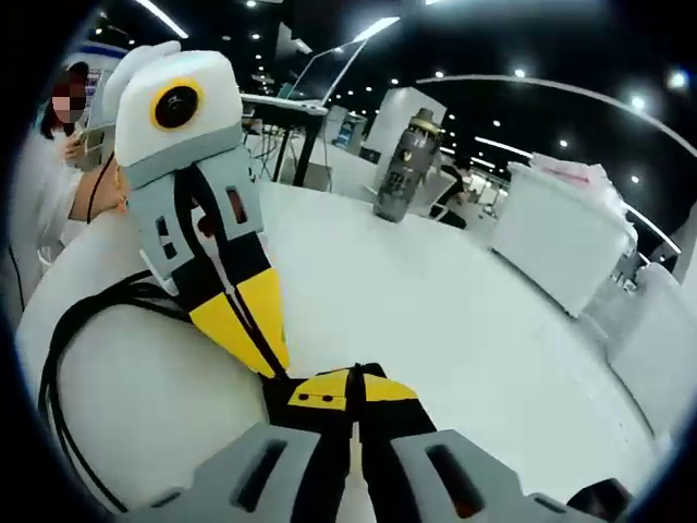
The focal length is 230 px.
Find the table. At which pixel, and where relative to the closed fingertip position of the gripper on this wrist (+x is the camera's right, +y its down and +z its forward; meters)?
(468, 316), offset (0.112, 0.006, 0.110)

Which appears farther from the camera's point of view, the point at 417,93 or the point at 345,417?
the point at 417,93

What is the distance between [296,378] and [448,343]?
13.5 centimetres

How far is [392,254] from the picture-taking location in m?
0.318

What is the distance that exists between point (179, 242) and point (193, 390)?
2.99 inches

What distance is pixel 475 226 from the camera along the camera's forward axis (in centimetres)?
243.4

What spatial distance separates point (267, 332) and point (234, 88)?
12.7 centimetres

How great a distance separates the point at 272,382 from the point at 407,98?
517.4 centimetres

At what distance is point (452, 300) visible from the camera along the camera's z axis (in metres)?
0.259

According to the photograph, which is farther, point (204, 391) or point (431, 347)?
point (431, 347)

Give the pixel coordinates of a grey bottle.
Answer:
(399,169)

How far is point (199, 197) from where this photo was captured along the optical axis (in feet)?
0.358

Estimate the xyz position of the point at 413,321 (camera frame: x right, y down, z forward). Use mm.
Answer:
(47, 53, 197)

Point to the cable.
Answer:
[53, 365]

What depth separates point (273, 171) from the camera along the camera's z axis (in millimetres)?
1570

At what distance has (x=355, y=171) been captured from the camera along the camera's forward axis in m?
2.000

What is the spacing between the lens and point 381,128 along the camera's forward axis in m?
4.214

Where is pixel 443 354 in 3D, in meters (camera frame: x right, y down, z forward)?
(0.068, 0.076, 0.171)

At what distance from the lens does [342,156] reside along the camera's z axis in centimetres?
198.2

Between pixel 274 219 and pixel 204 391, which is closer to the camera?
pixel 204 391
